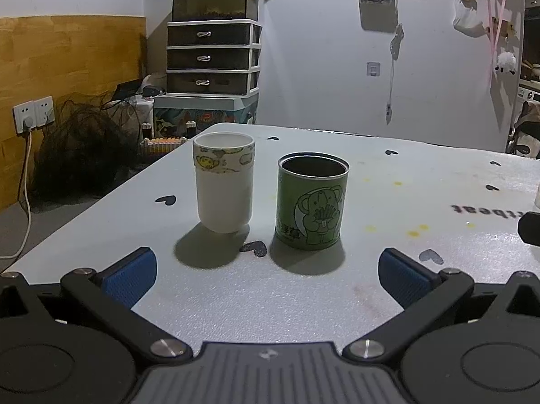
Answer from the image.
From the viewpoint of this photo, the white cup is 32.0 centimeters away.
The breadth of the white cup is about 5.7 centimeters.
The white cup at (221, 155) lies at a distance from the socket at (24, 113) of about 85.2 centimeters.
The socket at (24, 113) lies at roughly 80.3 centimeters from the camera.
